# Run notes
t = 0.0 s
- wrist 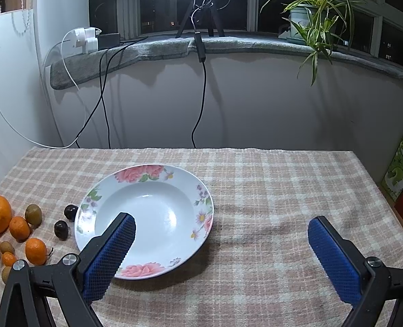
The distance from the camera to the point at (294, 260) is 20 cm.
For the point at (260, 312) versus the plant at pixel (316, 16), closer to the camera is the point at (260, 312).
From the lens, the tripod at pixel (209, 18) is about 44 cm away.
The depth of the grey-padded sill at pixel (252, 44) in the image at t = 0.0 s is 40 cm.
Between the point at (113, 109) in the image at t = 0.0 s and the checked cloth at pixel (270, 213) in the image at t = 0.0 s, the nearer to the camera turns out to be the checked cloth at pixel (270, 213) in the image at t = 0.0 s.
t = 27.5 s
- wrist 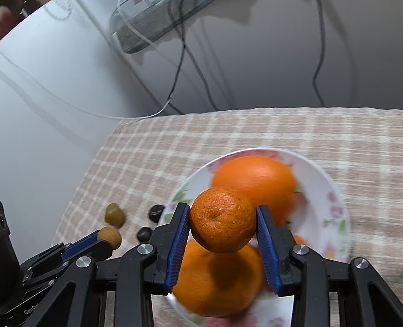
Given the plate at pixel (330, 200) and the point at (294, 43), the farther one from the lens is the point at (294, 43).
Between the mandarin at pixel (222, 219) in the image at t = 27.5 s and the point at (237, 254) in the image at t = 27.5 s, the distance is 5 cm.
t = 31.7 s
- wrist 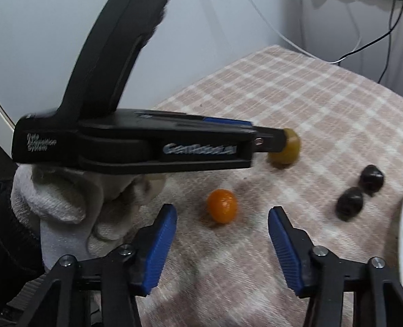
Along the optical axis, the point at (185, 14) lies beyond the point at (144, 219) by 8 cm.
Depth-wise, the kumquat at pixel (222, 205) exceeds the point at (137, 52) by 8 cm.
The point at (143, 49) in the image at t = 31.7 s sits 28 cm from the camera.
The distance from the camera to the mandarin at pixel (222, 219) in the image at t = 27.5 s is 10 cm.
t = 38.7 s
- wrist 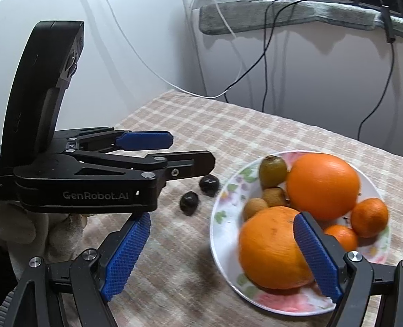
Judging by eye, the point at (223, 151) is 30 cm from the camera.
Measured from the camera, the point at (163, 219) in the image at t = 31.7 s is 11 cm away.
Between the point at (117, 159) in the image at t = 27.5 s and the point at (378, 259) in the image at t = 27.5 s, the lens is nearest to the point at (378, 259) in the image at t = 27.5 s.
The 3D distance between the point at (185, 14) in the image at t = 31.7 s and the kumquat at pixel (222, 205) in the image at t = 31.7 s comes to 30 cm.
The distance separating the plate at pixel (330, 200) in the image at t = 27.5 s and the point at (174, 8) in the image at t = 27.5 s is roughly 41 cm.
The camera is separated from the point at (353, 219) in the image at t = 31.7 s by 13 cm.
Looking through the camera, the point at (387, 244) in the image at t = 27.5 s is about 12 cm away.
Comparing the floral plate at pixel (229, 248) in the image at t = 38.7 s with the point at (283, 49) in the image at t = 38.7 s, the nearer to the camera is the floral plate at pixel (229, 248) in the image at t = 38.7 s.
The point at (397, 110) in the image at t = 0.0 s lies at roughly 43 cm from the camera.
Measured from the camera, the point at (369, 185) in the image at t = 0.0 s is 28 cm away.
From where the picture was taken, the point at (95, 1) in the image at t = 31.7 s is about 19 cm away.
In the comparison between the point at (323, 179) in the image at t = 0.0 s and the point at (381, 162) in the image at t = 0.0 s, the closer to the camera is the point at (323, 179) in the image at t = 0.0 s.
